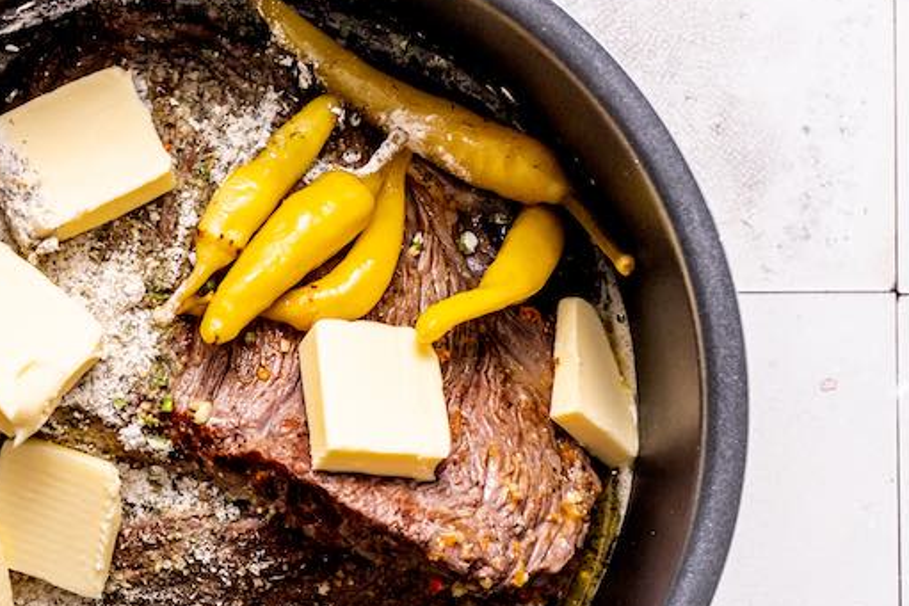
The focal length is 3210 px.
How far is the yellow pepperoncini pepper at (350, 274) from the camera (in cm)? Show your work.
Opposite edges: (407, 154), (274, 322)
True size: about 5.7 cm
Size in the image = sqrt((407 - 274)^2 + (322 - 154)^2) = 214 px
Depth = focal length * true size / size in the image = 3210 * 5.7 / 214 = 85.5 cm
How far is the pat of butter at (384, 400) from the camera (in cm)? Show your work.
Opposite edges: (374, 321), (375, 476)
True size: about 4.1 cm
Size in the image = sqrt((375 - 374)^2 + (476 - 321)^2) = 155 px
Depth = focal length * true size / size in the image = 3210 * 4.1 / 155 = 84.9 cm
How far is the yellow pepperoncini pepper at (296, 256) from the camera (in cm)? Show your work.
Opposite edges: (199, 328), (378, 180)
True size: about 6.2 cm
Size in the image = sqrt((378 - 199)^2 + (328 - 180)^2) = 232 px
Depth = focal length * true size / size in the image = 3210 * 6.2 / 232 = 85.8 cm
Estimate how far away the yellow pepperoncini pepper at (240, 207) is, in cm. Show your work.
Opposite edges: (335, 98), (160, 308)
True size: about 7.3 cm
Size in the image = sqrt((335 - 160)^2 + (308 - 98)^2) = 273 px
Depth = focal length * true size / size in the image = 3210 * 7.3 / 273 = 85.8 cm
